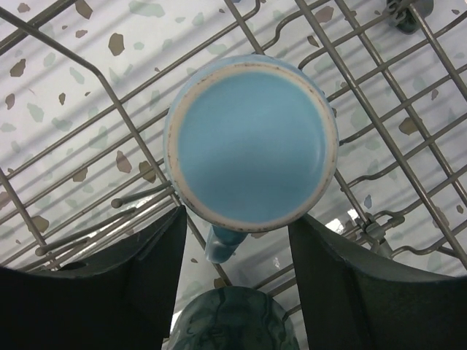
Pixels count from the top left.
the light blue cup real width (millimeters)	60
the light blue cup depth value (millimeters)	97
